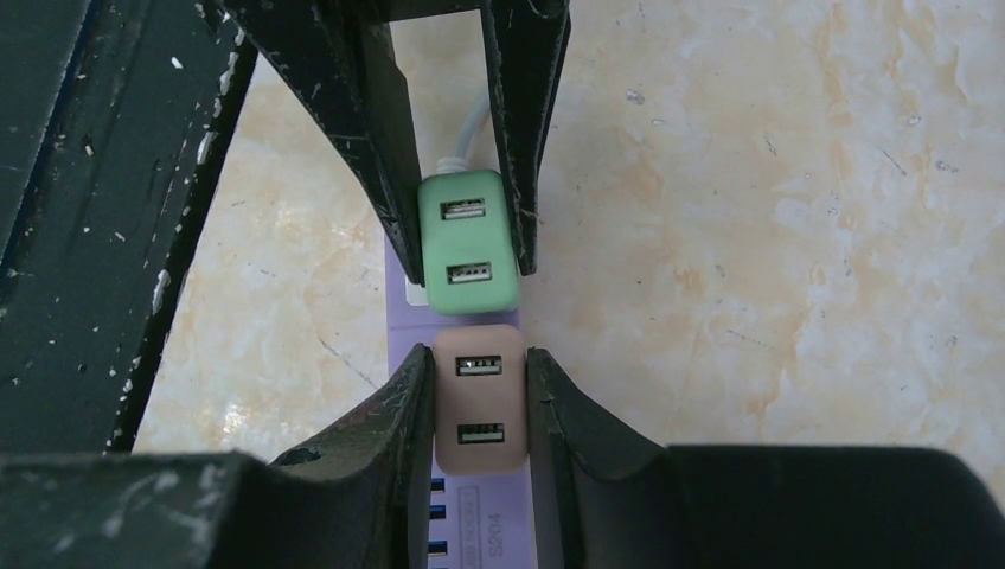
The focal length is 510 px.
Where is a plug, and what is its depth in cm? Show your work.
Position in the image: (479, 352)
Endpoints: (478, 326), (482, 473)
Size in pixels = sqrt((482 - 478)^2 + (473 - 326)^2) = 147 px
Actual size ≈ 3.9 cm
Depth = focal length * actual size / size in pixels = 510 * 3.9 / 147 = 13.5 cm
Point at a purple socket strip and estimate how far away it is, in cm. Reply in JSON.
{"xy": [482, 530], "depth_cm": 17.9}
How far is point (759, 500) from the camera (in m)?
0.032
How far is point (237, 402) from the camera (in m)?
0.211
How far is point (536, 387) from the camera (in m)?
0.113
